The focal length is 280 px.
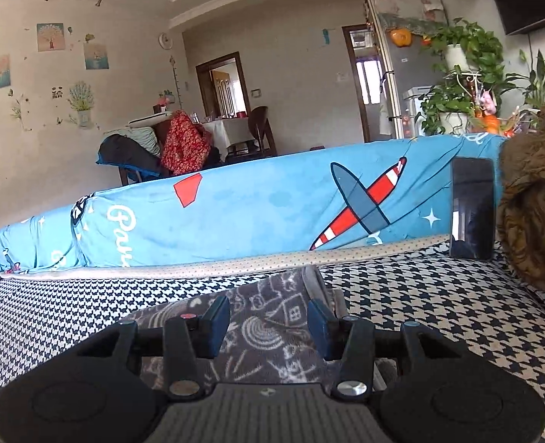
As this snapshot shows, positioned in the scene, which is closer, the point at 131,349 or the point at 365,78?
the point at 131,349

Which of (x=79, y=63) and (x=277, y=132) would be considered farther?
(x=277, y=132)

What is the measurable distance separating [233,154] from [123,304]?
7.246 feet

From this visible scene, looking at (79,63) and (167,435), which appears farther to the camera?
(79,63)

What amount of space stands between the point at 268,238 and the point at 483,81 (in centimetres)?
131.3

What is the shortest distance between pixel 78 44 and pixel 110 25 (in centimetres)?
51.0

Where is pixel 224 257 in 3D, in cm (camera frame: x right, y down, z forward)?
(-8.5, 6.4, 50.2)

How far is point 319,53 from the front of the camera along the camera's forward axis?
374.1 cm

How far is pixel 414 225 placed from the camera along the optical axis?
422mm

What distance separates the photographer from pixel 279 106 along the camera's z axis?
4.218m

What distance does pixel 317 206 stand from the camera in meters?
0.458

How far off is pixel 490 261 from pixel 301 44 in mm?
4392

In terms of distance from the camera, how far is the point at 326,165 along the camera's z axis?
454 mm

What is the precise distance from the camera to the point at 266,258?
471mm

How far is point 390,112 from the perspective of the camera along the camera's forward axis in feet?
7.272

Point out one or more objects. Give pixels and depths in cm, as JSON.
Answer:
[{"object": "phone", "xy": [472, 209], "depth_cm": 36.9}]

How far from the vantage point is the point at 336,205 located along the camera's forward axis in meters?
0.451

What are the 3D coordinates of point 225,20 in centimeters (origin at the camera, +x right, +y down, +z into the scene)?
(-73.1, -325.1, 372.8)
